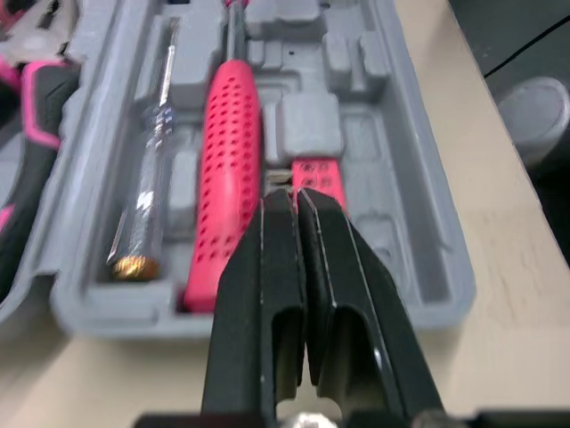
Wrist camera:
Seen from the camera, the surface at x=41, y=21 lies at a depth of 153 mm.
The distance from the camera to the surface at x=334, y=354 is 62 mm.
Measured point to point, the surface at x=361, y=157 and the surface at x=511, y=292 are 76 mm apart.
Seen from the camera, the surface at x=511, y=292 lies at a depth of 129 mm.
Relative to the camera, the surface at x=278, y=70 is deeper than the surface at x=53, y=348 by 44 mm.
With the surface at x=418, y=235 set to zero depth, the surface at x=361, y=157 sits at 20 mm.
